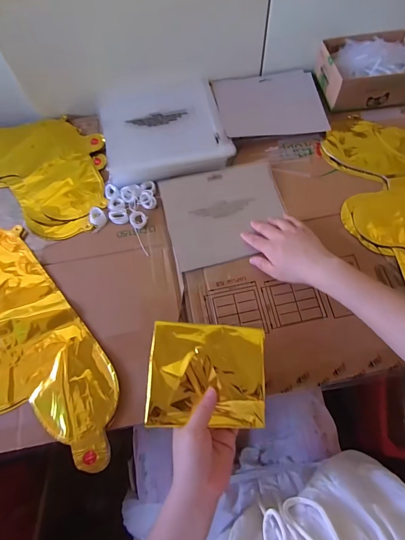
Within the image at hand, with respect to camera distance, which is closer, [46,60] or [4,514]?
[46,60]

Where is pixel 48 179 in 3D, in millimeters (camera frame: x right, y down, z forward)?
(-278, -165, 574)

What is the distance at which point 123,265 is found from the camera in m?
0.507

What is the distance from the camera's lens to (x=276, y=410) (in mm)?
552

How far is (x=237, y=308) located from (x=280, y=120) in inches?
15.12

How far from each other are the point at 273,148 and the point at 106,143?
0.308 metres

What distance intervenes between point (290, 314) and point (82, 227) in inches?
14.41

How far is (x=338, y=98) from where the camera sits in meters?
0.585

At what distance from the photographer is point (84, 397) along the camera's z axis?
0.434m

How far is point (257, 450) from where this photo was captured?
1.893ft

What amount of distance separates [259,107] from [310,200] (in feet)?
0.743

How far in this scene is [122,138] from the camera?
577mm

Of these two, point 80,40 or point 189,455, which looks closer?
point 189,455

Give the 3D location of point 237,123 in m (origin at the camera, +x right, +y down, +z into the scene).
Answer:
(0.067, -0.283, 0.598)

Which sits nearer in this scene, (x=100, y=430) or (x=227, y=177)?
(x=100, y=430)

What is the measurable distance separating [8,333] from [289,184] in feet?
1.667

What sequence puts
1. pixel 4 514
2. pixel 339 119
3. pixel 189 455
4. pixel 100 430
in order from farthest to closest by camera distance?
pixel 4 514 > pixel 339 119 > pixel 100 430 > pixel 189 455

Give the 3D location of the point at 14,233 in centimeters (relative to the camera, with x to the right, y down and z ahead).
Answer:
(-30.7, -6.0, 52.9)

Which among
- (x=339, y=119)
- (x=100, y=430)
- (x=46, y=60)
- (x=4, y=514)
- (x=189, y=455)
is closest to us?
(x=189, y=455)

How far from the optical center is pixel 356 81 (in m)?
0.563

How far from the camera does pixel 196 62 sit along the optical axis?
60.7 cm

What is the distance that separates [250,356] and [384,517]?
7.23 inches

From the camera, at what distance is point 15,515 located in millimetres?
862
